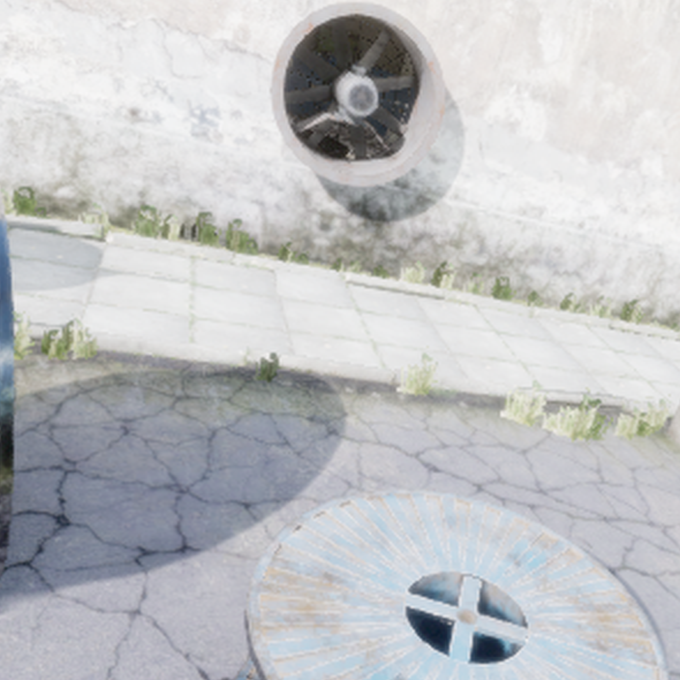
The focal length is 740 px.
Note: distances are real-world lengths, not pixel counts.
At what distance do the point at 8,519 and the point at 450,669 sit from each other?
2.09 m

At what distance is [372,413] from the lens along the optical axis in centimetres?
721

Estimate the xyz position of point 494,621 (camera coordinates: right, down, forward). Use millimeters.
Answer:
(775, 1407, 3535)

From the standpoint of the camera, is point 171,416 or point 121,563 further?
point 171,416

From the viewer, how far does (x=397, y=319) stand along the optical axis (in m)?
9.81

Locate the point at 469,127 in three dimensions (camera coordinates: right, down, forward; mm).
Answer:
(1932, -3062, 10713)

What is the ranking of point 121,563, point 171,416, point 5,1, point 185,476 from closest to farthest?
1. point 121,563
2. point 185,476
3. point 171,416
4. point 5,1

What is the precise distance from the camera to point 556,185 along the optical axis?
11248 mm

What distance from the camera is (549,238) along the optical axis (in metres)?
11.6

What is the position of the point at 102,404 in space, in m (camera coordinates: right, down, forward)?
(-1.82, 0.54, 6.46)

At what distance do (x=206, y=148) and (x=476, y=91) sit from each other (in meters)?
3.77

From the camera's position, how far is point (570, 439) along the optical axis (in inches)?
297

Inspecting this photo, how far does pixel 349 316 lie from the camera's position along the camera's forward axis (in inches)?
374

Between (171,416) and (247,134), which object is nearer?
(171,416)

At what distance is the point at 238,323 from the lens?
8554mm

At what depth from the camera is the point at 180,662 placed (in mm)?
4141

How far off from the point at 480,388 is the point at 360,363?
1.36 meters

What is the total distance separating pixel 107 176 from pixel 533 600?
8.46 meters

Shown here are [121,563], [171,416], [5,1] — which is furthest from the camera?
[5,1]

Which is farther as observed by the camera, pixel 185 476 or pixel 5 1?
pixel 5 1

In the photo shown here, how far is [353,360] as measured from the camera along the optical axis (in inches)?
326

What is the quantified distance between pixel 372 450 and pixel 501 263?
602cm

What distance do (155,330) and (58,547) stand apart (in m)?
3.29
